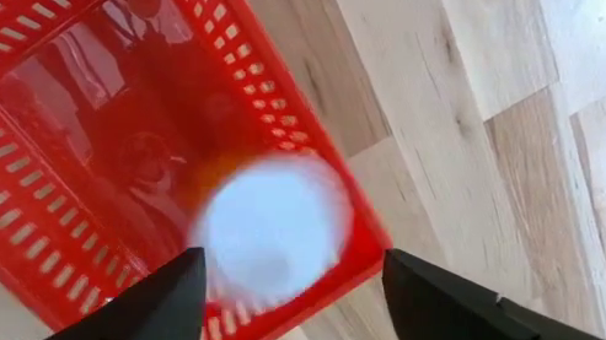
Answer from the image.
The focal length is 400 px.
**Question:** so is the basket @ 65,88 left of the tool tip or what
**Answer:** Yes

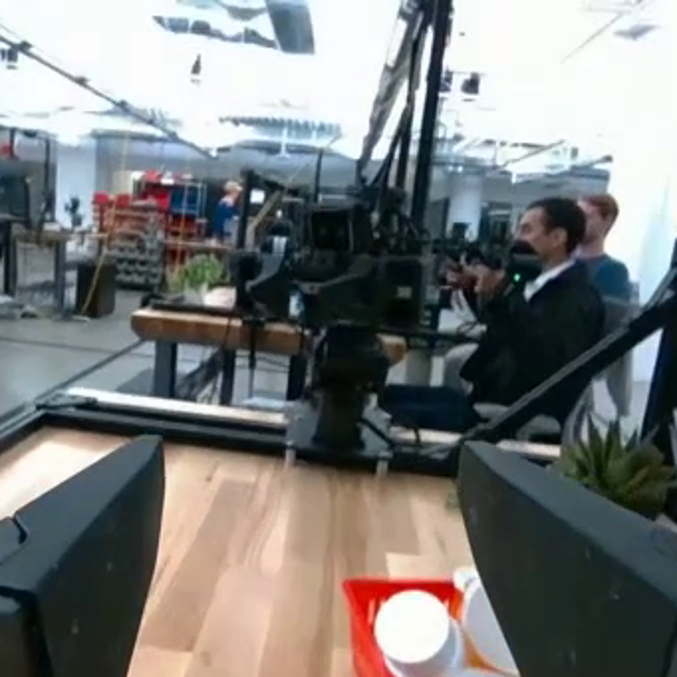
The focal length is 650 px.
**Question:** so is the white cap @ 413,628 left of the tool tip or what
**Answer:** No

